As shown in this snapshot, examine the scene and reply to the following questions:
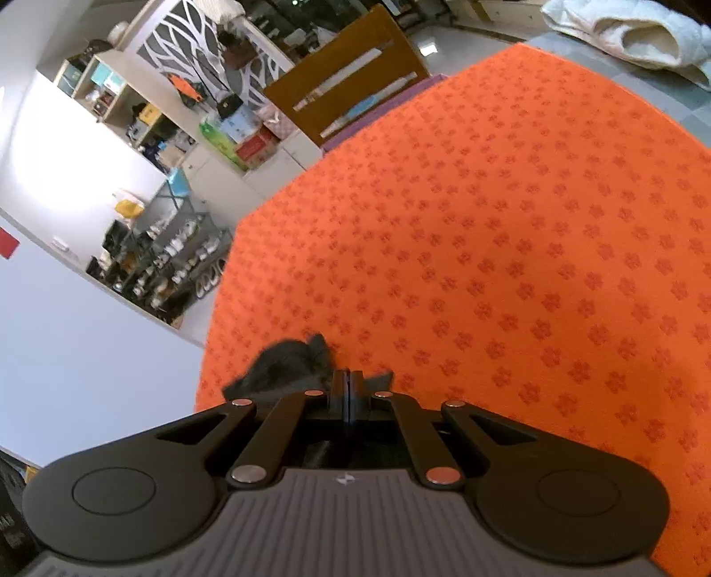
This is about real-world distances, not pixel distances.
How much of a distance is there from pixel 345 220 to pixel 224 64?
2231mm

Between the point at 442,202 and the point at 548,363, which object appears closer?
the point at 548,363

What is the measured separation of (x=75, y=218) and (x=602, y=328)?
329.8 cm

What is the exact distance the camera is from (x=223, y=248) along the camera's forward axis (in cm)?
247.5

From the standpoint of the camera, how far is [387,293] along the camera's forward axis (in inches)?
9.83

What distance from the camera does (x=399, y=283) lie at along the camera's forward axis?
248 millimetres

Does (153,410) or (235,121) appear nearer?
(153,410)

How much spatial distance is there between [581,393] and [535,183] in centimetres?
15.9

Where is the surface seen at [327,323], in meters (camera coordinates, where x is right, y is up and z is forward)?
(-0.017, -0.020, 0.275)

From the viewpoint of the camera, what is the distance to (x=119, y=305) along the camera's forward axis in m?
1.261

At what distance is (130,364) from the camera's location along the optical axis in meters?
1.205

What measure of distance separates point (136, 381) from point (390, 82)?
1.454 m

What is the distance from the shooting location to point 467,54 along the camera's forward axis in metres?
2.149

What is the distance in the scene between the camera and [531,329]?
0.167 meters

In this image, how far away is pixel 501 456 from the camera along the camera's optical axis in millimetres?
59

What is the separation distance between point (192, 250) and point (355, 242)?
8.283 ft

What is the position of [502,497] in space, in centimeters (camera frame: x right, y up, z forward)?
(2.8, -3.5, 4.7)

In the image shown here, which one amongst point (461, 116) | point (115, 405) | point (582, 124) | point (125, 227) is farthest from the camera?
point (125, 227)

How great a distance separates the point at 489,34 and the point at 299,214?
10.694ft

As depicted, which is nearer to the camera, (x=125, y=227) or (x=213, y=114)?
(x=213, y=114)

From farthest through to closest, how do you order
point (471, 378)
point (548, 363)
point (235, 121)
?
point (235, 121)
point (471, 378)
point (548, 363)

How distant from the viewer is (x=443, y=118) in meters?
0.332

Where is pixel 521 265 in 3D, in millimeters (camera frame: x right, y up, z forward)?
(111, 22, 191)
